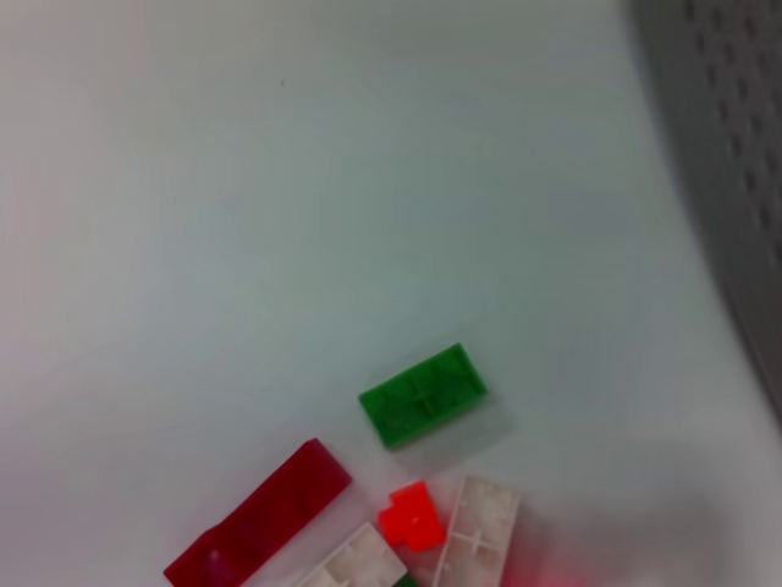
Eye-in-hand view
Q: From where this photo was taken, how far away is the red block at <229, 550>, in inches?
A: 7.5 inches
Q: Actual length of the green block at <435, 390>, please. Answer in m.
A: 0.032 metres
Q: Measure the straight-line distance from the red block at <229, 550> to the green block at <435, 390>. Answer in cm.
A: 6.7 centimetres
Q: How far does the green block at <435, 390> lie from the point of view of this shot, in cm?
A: 20.4 centimetres
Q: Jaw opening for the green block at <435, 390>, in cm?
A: 1.7 centimetres
